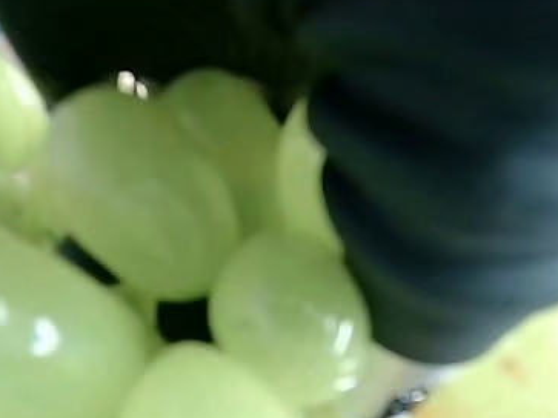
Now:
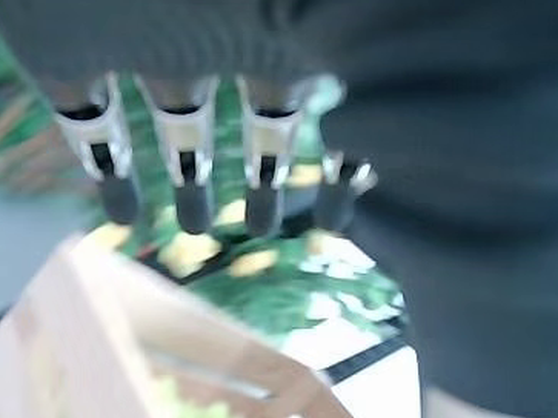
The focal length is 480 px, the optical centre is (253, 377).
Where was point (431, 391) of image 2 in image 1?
moved
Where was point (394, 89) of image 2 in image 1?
on the gripper
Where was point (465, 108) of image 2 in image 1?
on the gripper
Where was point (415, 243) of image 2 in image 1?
on the gripper
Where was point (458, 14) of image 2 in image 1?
on the gripper
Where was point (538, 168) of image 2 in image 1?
on the gripper
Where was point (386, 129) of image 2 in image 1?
on the gripper
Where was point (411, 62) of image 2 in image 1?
on the gripper
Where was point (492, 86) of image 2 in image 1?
on the gripper
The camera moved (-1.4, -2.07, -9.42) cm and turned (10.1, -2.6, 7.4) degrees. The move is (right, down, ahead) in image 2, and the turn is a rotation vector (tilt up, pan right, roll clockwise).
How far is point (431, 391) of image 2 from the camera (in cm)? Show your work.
Same point in image 1: it moved, so can't triangulate
Depth by eye ~ 12.7 cm
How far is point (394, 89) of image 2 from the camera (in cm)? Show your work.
Same point in image 1: it moves with the camera, so can't triangulate
Depth by eye ~ 7.7 cm
